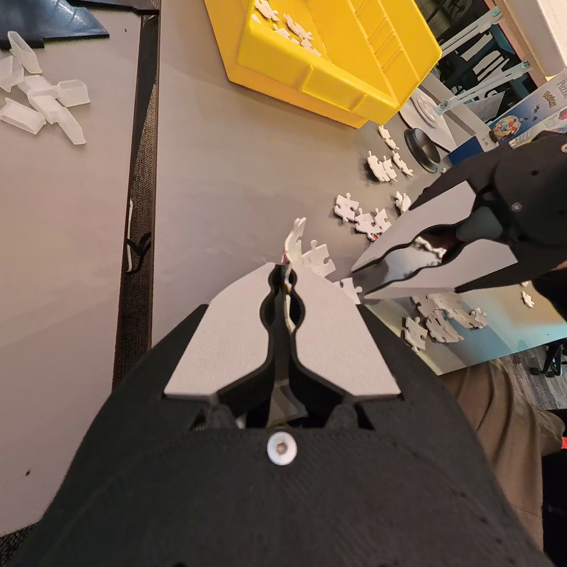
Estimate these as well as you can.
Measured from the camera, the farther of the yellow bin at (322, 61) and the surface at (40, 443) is the yellow bin at (322, 61).
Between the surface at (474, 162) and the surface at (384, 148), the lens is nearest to the surface at (474, 162).
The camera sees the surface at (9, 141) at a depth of 5.1 inches.
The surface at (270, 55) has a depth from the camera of 7.5 inches.
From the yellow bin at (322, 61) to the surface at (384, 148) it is 6.9 inches.
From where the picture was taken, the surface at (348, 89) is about 9.3 inches away.
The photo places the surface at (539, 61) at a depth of 15.2 inches.
